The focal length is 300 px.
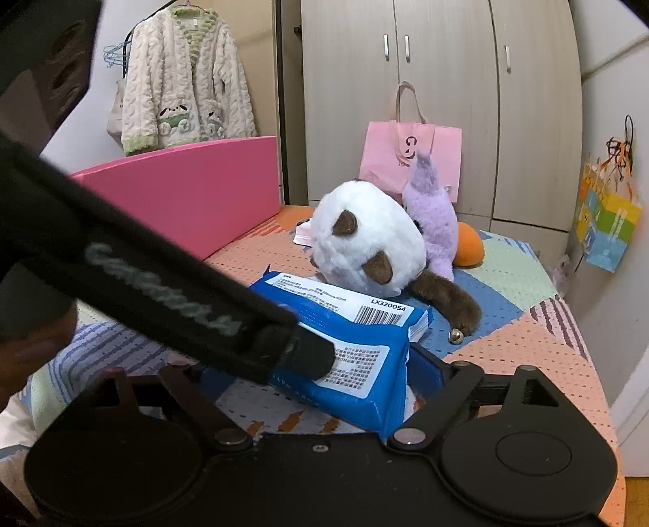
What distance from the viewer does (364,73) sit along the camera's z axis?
33.82 inches

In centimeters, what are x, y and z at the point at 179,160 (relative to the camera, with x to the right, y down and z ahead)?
(-12.0, -10.4, 22.5)

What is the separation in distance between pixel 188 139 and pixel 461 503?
1.142 metres

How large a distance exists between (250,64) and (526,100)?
1.112 m

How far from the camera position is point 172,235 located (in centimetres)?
23.7

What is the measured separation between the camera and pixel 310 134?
1.027 metres

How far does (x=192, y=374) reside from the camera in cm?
9.1

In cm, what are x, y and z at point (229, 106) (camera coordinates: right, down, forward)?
(-35.7, -69.7, 102.1)

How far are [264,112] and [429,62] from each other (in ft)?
2.335

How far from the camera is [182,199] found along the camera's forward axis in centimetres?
23.9

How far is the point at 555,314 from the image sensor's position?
183mm

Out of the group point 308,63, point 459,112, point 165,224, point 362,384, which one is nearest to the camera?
point 362,384

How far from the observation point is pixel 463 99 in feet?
2.579

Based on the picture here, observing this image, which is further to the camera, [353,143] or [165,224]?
[353,143]

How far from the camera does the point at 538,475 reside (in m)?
0.035

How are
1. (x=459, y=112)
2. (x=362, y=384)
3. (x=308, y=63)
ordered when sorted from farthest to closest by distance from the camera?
1. (x=308, y=63)
2. (x=459, y=112)
3. (x=362, y=384)

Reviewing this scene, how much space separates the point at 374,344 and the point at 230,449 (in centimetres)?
8.9

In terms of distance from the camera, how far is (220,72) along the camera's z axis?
938mm

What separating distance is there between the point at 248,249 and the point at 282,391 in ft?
0.637

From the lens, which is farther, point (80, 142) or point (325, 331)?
point (80, 142)

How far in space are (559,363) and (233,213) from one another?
33.0cm

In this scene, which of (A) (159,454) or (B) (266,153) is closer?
(A) (159,454)

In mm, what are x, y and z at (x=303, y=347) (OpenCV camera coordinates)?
(-5, 22, 101)
